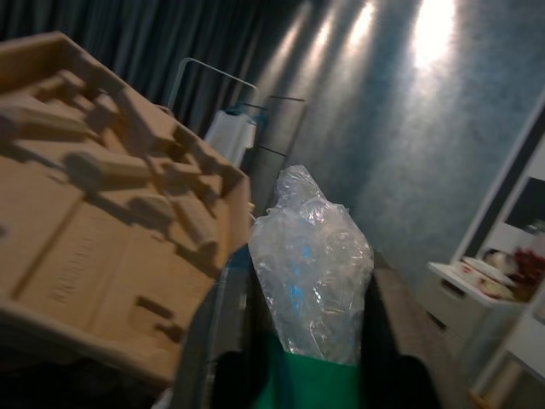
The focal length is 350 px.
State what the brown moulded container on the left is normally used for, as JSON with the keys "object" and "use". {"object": "brown moulded container", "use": "holding and protecting items during packing or storage"}
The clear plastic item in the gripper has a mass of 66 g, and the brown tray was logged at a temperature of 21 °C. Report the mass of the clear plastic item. The clear plastic item has a mass of 66 g.
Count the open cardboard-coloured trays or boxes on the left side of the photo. There is one.
What's the range from the camera to the plastic bag at column 310, row 264, in millimetres? Digits only. 77
How far does the camera sit from the spot at column 303, row 183, in millimetres? Digits only. 100
how far away is the spot at column 238, row 294 from the camera in this shot
(Unit: millimetres) Digits only. 71
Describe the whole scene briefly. A tilted, dim indoor view shows a crinkled clear plastic item with a green part below it, between dark gripper fingers. A brown moulded tray is on the left, and a white cabinet with items on top is on the right. Behind them are a dark curtain and a bluish-grey wall lit from above.
